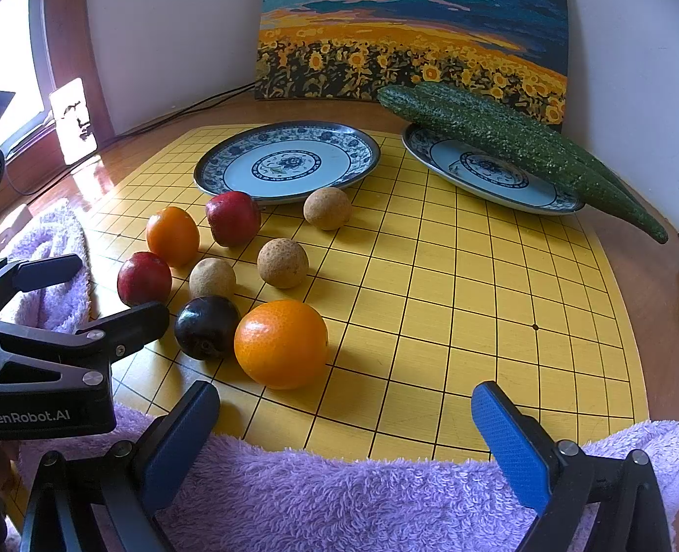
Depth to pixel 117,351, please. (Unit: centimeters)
The distance between the lens and pixel 117,351 is 9.2 cm.

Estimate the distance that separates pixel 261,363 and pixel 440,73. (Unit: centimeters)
Straight-line distance, pixel 261,363 to pixel 440,73: 45.0 cm.

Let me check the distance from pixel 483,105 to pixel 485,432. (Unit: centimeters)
In the real scene, pixel 483,105 and pixel 485,432 are separated by 28.5 cm, point to point.

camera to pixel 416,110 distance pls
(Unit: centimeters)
Along the camera's viewing axis, pixel 416,110 is 24.0 cm out.

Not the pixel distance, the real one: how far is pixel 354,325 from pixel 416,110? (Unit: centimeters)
The segment joining pixel 354,325 and pixel 416,110 has a length of 21.2 cm.

